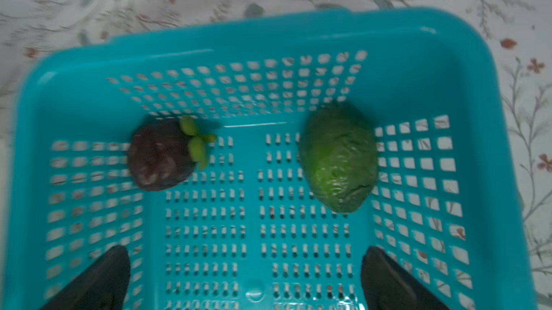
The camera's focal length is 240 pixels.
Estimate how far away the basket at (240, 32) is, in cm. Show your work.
Real size ≈ 26.5 cm
Edges: (13, 176), (514, 176)
Size in the image = 514 - 13 = 501 px
Distance = focal length * real size / size in the image = 240 * 26.5 / 501 = 12.7 cm
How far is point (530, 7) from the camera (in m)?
0.210
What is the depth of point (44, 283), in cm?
15.1
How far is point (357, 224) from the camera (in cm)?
21.0
